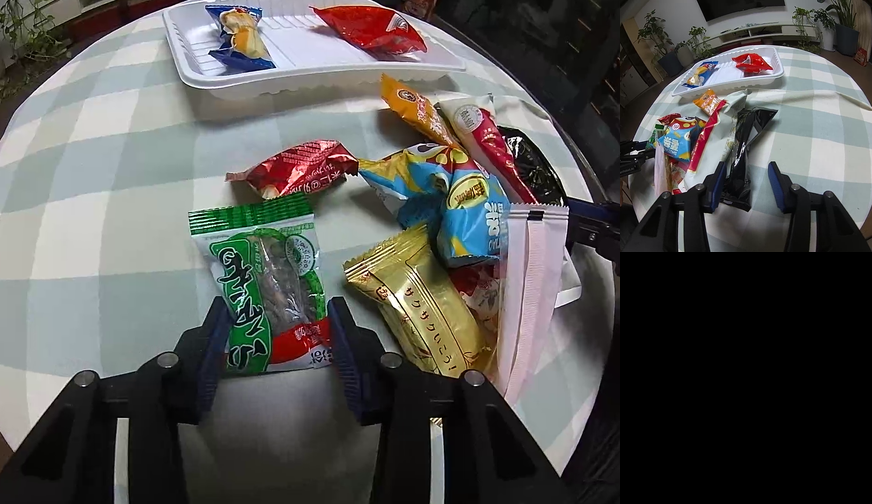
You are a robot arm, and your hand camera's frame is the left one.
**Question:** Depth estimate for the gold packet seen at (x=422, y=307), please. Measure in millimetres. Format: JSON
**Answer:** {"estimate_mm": 120}

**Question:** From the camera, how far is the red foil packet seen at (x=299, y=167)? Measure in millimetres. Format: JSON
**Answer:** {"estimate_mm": 126}

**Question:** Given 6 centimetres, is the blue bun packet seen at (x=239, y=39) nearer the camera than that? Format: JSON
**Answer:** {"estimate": false}

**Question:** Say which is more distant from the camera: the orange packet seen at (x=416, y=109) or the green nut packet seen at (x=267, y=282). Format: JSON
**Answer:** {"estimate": "orange packet"}

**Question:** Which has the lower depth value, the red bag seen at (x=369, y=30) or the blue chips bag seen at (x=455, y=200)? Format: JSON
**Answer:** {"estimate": "blue chips bag"}

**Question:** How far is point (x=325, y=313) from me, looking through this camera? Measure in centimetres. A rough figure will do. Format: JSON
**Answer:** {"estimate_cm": 12}

